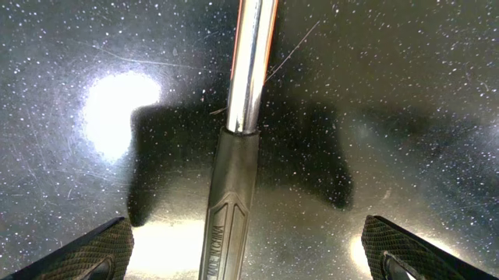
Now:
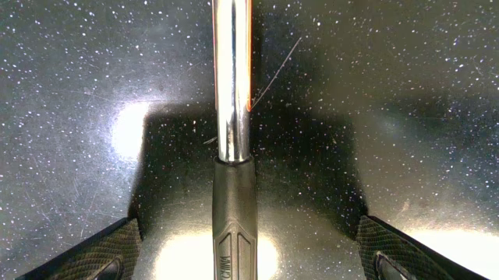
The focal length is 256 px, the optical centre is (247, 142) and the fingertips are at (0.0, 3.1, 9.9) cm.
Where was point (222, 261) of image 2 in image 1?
[215, 231]
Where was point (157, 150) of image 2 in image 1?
[162, 115]
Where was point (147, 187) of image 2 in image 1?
[146, 152]
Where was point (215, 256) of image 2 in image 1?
[208, 225]
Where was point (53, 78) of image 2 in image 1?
[60, 25]
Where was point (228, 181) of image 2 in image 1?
[233, 151]
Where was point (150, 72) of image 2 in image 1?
[166, 34]
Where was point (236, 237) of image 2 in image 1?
[233, 207]
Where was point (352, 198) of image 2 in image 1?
[341, 182]
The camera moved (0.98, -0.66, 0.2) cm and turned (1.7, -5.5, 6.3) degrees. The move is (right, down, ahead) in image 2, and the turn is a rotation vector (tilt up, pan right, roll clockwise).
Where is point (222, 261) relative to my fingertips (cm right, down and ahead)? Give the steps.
Match in image 1: (215, 231)
Lens distortion: small
Corrected for the turn = (215, 231) rotated by (-1.7, 5.5, -6.3) degrees = (250, 241)
Shift in x = 250 - 222 = 28 px
Pixels from centre = 250 - 247 = 3 px
Depth = (focal length * move right - pixels from centre * move ahead) / shift = (256 * 0.98 - 3 * 0.2) / 28 = (250.88 - 0.6) / 28 = 250.28 / 28 = 8.9 cm
Right of the camera = (x - centre x) * depth / focal length = (222 - 247) * 8.9 / 256 = -0.9 cm
Down from the camera = (y - centre y) * depth / focal length = (261 - 142) * 8.9 / 256 = 4.1 cm
Offset = (right, down, depth) - fingertips = (-0.9, 4.1, 8.9) - (0.0, 3.1, 9.9) = (-0.9, 1.0, -1.0) cm
Between the fingers? yes
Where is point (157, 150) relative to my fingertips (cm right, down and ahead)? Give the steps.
Match in image 1: (162, 115)
Lens distortion: small
Corrected for the turn = (162, 115) rotated by (-1.7, 5.5, -6.3) degrees = (187, 131)
Shift in x = 187 - 157 = 30 px
Pixels from centre = 187 - 247 = -60 px
Depth = (focal length * move right - pixels from centre * move ahead) / shift = (256 * 0.98 - (-60) * 0.2) / 30 = (250.88 - (-12)) / 30 = 262.88 / 30 = 8.8 cm
Right of the camera = (x - centre x) * depth / focal length = (157 - 247) * 8.8 / 256 = -3.1 cm
Down from the camera = (y - centre y) * depth / focal length = (150 - 142) * 8.8 / 256 = 0.3 cm
Offset = (right, down, depth) - fingertips = (-3.1, 0.3, 8.8) - (0.0, 3.1, 9.9) = (-3.1, -2.8, -1.1) cm
Between the fingers? no
